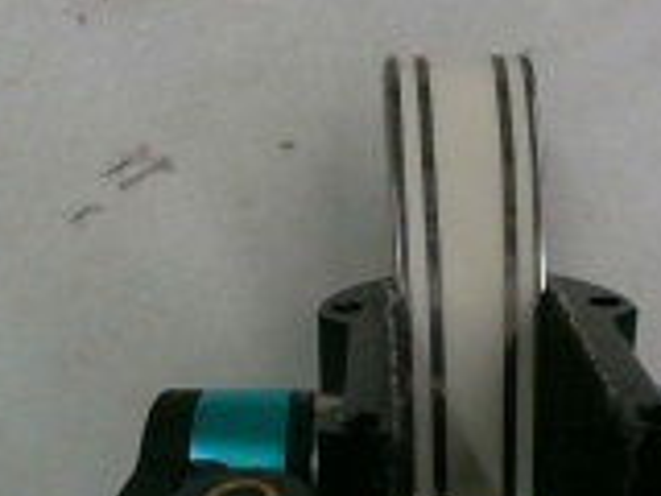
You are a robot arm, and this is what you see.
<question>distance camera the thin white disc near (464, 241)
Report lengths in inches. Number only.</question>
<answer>3.6</answer>
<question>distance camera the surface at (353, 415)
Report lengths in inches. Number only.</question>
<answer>2.9</answer>
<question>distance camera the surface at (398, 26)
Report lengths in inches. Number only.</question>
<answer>5.3</answer>
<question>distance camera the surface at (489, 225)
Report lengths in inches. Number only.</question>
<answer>3.6</answer>
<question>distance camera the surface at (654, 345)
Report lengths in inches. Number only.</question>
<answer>4.5</answer>
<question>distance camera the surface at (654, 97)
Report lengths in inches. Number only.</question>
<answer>5.1</answer>
